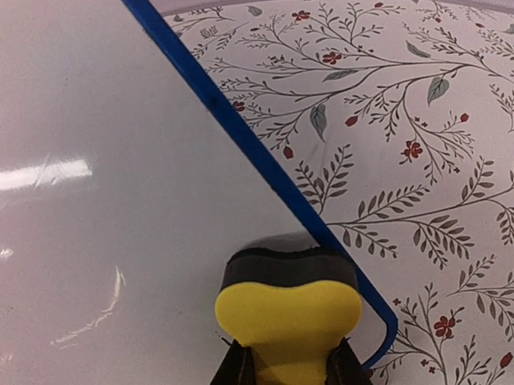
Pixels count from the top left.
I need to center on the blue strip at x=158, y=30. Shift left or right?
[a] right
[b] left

b

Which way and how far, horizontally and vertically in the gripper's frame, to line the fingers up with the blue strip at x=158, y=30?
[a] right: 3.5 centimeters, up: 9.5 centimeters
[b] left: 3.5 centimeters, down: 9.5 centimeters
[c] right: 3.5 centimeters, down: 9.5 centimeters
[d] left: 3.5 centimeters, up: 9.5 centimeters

d

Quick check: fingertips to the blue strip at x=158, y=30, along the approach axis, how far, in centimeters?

1.6 centimeters.

